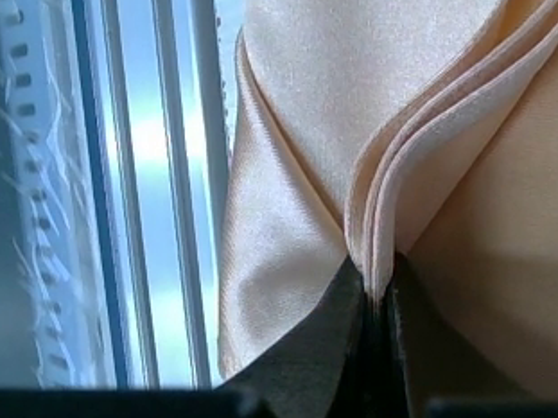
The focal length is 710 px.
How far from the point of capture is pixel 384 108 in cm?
13.9

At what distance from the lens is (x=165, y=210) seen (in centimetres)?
22.2

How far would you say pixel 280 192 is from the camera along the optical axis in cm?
16.7

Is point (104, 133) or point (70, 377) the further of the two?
point (70, 377)

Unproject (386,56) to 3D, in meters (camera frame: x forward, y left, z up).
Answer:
(0.138, -0.022, 0.031)

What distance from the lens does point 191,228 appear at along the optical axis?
0.696ft

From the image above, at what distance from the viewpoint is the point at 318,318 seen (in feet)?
0.347

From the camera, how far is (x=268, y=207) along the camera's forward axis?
0.563 ft

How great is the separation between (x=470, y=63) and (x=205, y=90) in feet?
0.302

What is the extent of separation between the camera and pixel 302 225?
6.38 inches

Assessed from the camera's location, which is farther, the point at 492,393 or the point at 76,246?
the point at 76,246

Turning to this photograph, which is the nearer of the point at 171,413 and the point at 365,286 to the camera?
the point at 171,413

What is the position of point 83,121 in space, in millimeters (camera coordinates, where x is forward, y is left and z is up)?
(249, 65, 30)

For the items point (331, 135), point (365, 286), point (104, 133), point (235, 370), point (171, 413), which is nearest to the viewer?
point (171, 413)

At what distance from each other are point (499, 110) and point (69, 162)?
0.591 ft

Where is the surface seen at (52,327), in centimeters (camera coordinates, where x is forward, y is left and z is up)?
(29.4, 8.7, -4.6)

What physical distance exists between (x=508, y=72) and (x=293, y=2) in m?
0.060

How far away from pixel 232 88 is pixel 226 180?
0.082 feet

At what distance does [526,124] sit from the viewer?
0.118 metres

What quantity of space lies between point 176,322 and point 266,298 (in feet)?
0.186

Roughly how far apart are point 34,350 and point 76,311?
0.050 m

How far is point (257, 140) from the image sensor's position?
0.559 ft

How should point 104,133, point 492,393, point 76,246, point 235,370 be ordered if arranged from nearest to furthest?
1. point 492,393
2. point 235,370
3. point 104,133
4. point 76,246
